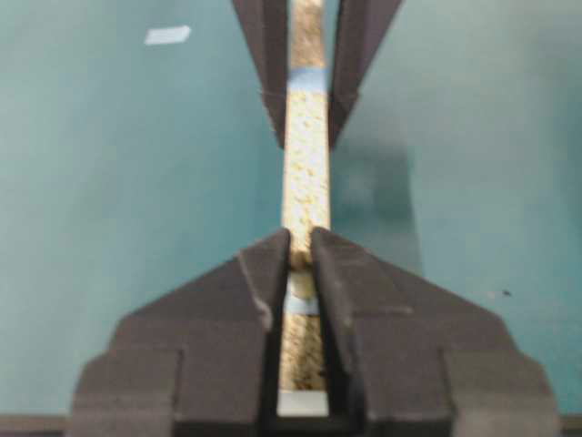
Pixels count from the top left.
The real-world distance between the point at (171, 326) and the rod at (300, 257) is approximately 6 cm.
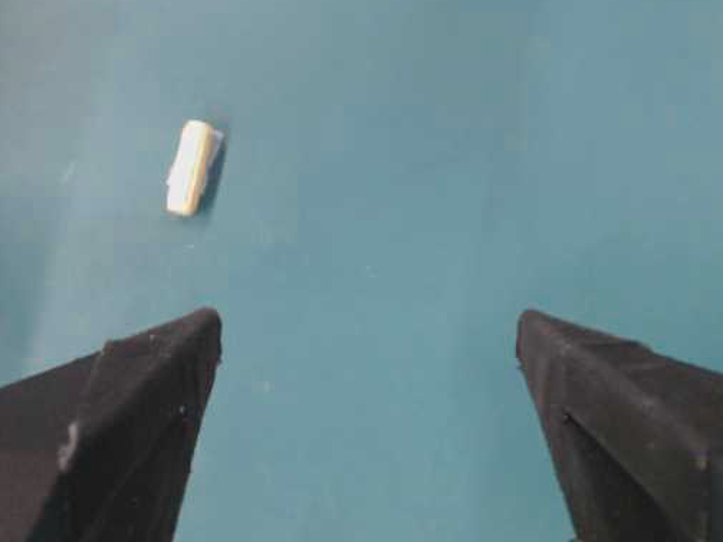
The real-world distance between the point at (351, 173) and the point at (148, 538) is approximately 14 cm.
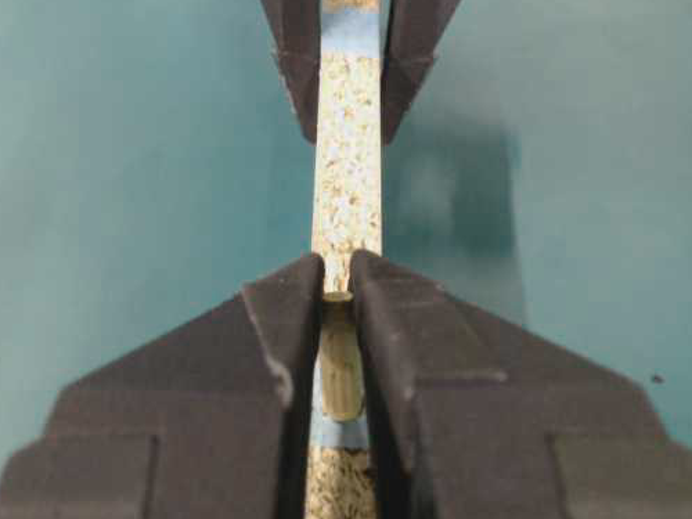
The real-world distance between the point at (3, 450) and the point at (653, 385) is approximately 16 cm.
